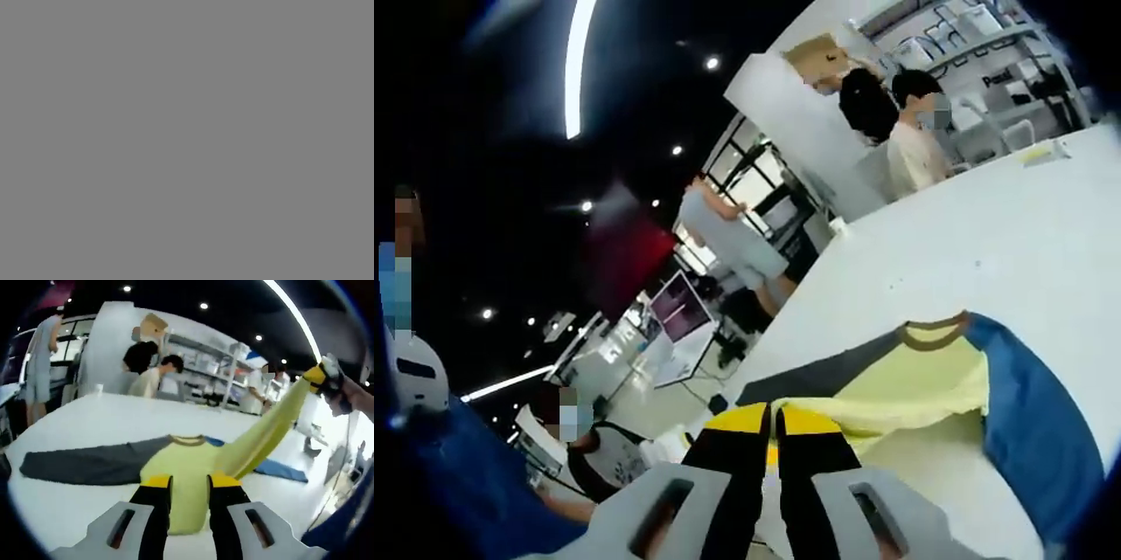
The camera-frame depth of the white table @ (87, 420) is 36cm.
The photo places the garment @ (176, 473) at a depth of 25cm.
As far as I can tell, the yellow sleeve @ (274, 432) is 17cm from the camera.
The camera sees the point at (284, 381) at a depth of 373cm.
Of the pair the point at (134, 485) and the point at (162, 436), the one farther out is the point at (162, 436).
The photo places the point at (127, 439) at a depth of 33cm.
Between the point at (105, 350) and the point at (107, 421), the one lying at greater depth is the point at (105, 350).
